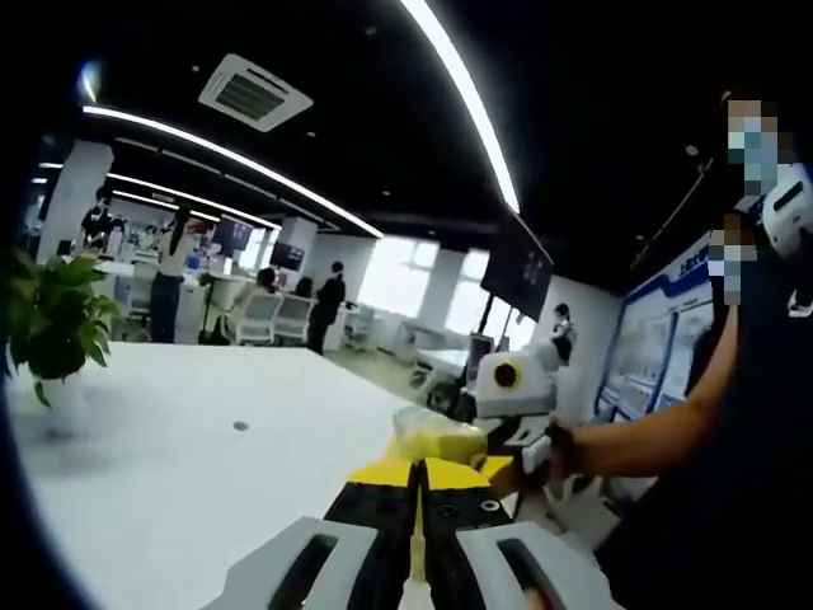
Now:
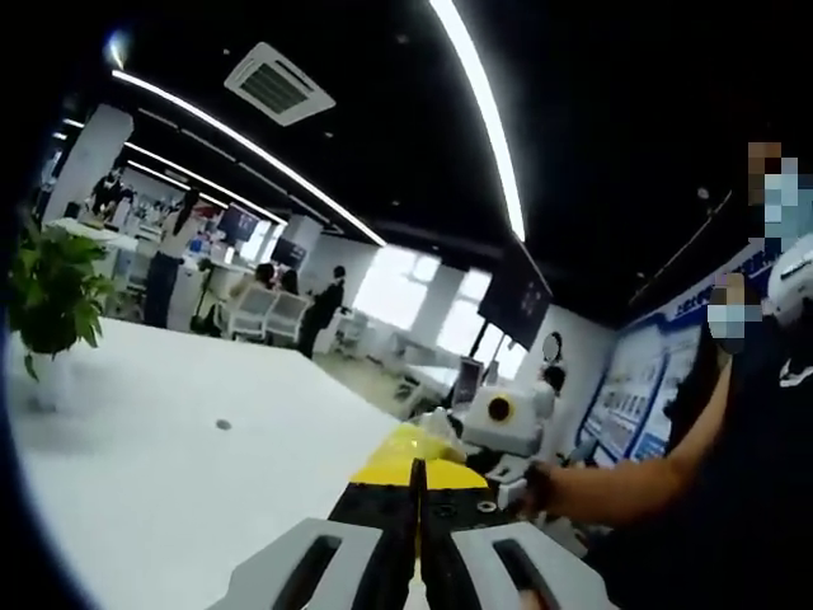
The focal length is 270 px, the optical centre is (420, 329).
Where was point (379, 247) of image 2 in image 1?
[376, 239]
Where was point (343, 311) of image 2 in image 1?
[348, 306]
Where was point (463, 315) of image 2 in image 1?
[468, 295]
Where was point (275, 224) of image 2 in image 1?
[269, 230]
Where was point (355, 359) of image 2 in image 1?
[366, 351]
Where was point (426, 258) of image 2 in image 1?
[424, 244]
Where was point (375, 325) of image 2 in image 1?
[382, 317]
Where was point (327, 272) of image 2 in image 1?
[326, 268]
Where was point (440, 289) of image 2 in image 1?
[442, 273]
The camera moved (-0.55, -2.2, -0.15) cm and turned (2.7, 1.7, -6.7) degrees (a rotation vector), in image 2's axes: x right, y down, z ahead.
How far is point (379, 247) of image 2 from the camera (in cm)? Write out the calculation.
Match in image 1: (376, 239)
Lens distortion: small
Corrected for the turn = (376, 239) rotated by (-2.7, -1.7, 6.7) degrees = (378, 248)
Disparity in x = 378 − 379 = -1 px, too small to triangulate
Depth ≈ 564.2 cm
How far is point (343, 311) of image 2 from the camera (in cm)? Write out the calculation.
Match in image 1: (348, 306)
Lens distortion: small
Corrected for the turn = (348, 306) rotated by (-2.7, -1.7, 6.7) degrees = (342, 310)
Disparity in x = 342 − 343 = -1 px, too small to triangulate
Depth ≈ 438.7 cm
